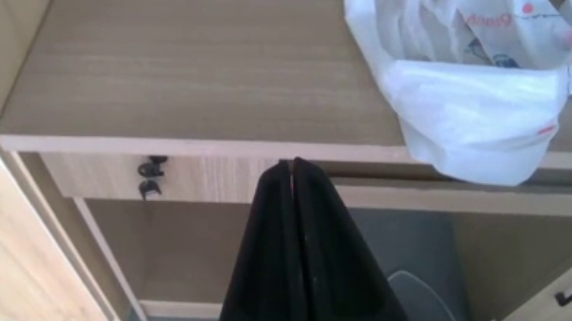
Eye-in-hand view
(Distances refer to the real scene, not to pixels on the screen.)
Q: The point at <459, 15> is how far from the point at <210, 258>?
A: 663 millimetres
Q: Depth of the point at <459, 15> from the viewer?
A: 651 millimetres
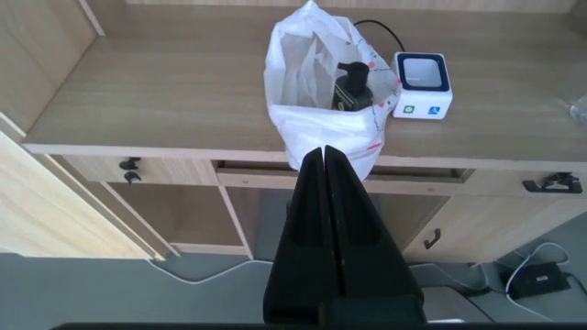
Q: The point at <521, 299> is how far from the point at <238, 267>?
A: 946 millimetres
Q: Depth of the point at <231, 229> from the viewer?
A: 1019 millimetres
